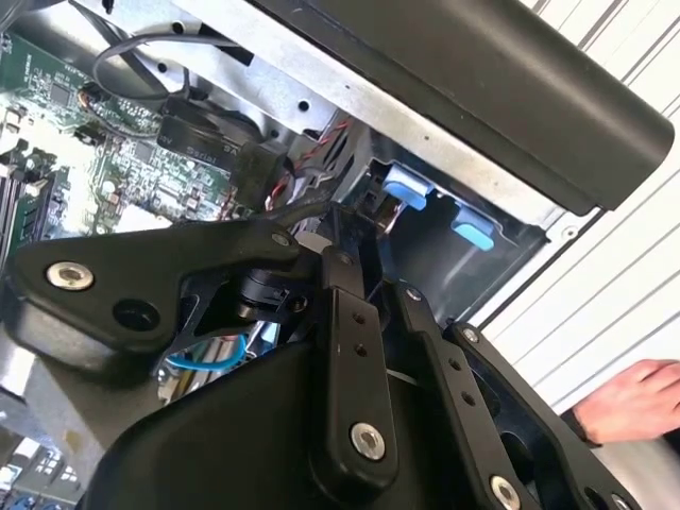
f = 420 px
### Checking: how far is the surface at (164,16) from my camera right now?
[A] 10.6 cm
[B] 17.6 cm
B

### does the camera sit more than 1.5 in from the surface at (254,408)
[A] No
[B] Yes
B

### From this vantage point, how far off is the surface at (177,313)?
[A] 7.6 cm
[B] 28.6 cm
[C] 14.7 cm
A

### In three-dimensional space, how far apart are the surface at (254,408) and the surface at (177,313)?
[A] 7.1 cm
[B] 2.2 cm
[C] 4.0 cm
B

